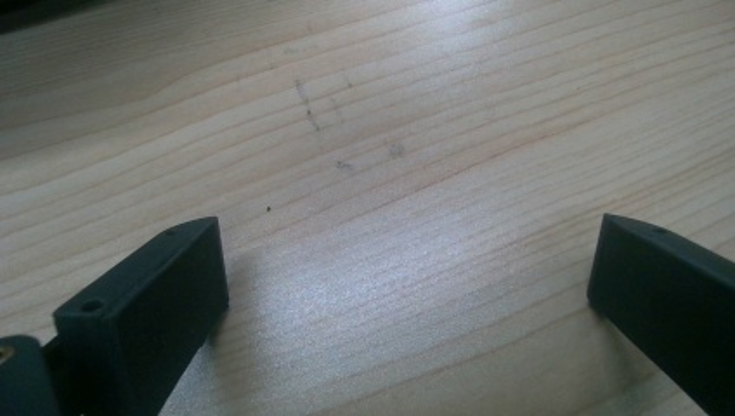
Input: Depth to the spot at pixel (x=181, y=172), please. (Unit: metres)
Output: It's roughly 0.120 metres from the lens.
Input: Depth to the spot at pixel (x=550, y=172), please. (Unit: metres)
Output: It's roughly 0.118 metres from the lens.
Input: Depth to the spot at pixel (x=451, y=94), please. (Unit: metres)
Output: It's roughly 0.131 metres from the lens.
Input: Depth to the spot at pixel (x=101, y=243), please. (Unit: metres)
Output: It's roughly 0.111 metres from the lens.
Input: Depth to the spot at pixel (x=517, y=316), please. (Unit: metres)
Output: It's roughly 0.100 metres from the lens.
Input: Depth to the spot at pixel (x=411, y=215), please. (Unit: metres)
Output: It's roughly 0.113 metres from the lens.
